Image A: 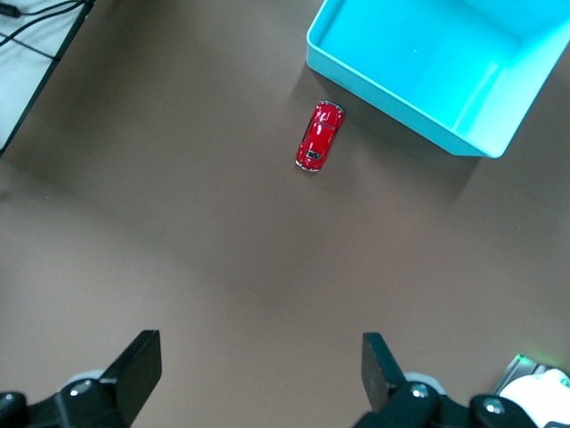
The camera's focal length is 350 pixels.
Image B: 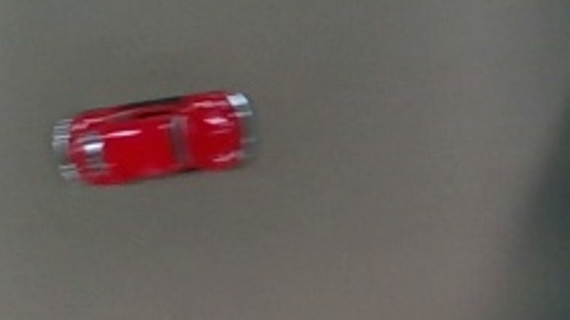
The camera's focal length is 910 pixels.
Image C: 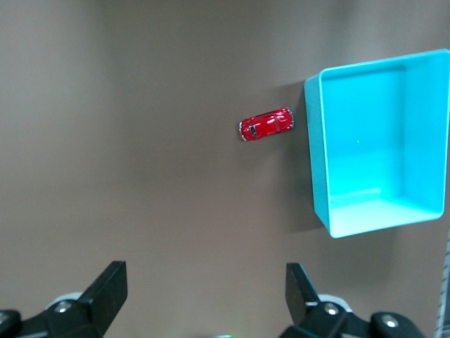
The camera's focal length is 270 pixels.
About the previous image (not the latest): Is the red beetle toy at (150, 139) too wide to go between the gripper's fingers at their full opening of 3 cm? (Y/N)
Y
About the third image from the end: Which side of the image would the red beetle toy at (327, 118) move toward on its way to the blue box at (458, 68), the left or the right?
right
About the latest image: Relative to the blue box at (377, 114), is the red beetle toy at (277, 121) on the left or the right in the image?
left
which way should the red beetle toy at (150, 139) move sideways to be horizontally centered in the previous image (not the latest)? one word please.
right
